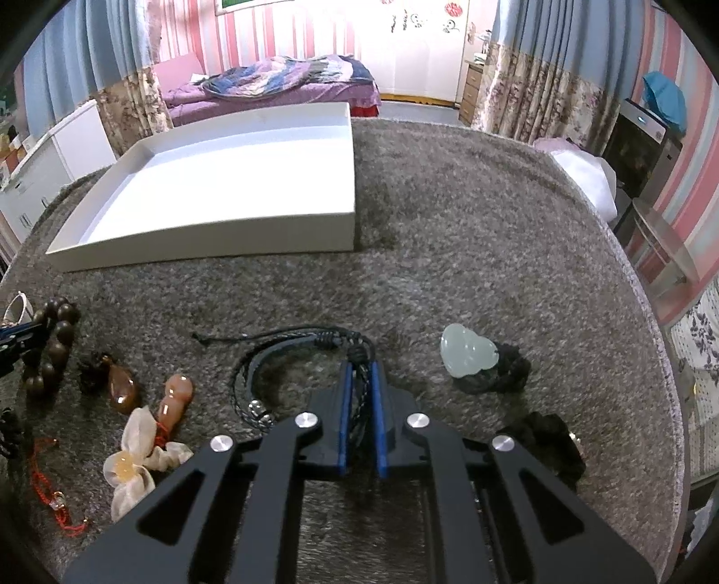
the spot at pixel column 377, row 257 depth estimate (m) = 0.18
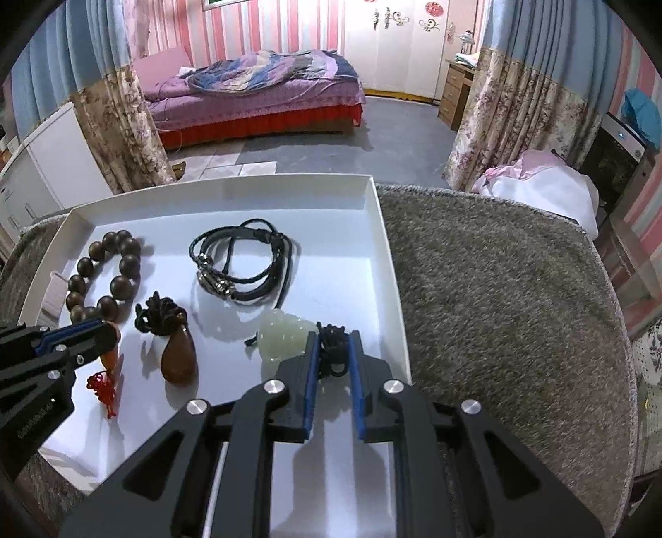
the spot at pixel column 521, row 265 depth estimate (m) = 0.18
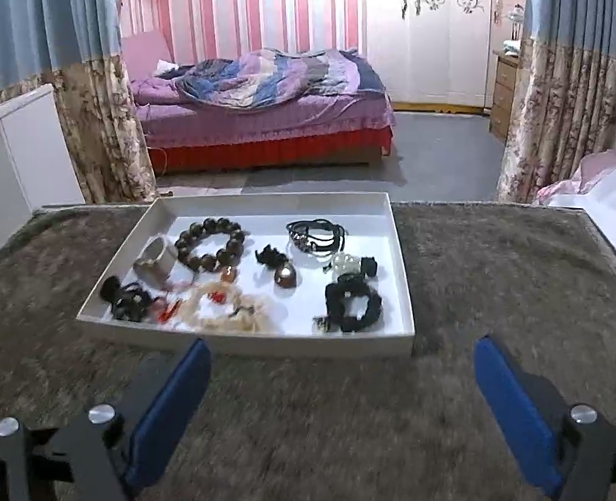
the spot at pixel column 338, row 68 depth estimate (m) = 2.49
